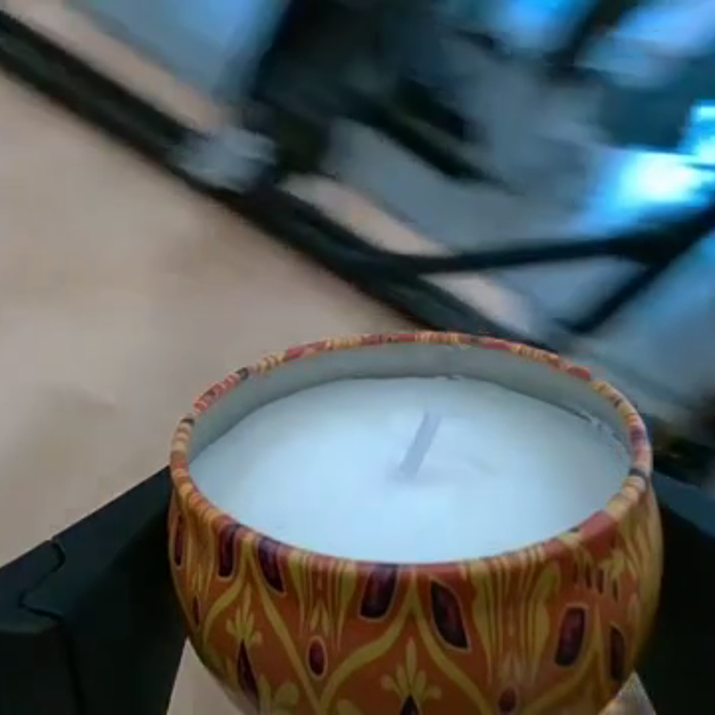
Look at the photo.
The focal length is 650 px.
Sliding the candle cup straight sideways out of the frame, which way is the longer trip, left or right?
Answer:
left
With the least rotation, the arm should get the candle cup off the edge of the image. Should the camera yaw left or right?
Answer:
left
